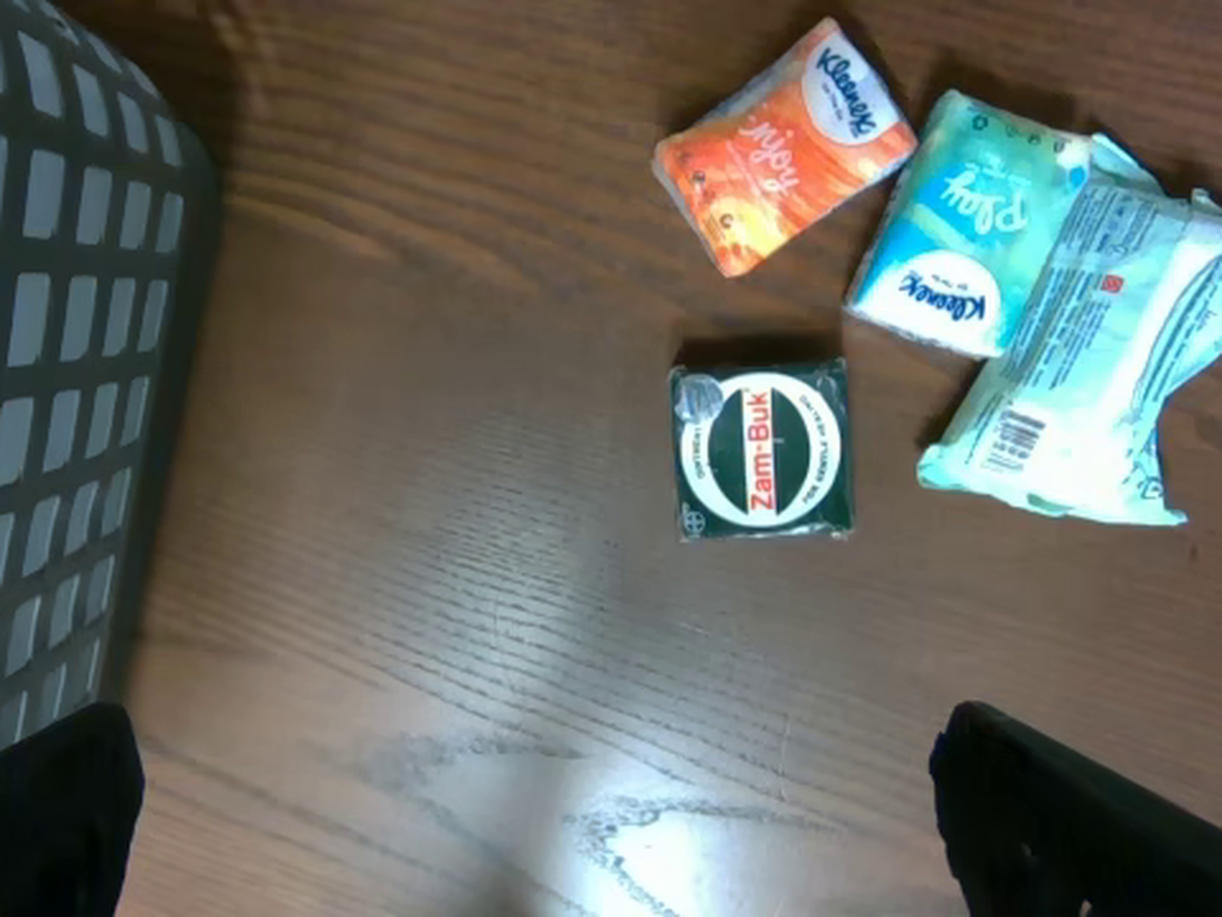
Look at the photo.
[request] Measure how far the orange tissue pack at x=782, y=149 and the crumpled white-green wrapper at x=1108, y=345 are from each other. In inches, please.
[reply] 4.7 inches
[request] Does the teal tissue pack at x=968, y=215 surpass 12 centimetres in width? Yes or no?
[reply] no
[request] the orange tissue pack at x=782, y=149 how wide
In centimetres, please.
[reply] 5.0 centimetres
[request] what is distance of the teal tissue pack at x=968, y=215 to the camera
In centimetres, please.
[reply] 26.7 centimetres
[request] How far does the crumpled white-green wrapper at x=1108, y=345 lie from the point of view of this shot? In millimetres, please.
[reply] 259 millimetres
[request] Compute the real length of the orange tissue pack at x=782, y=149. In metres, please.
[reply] 0.075 metres
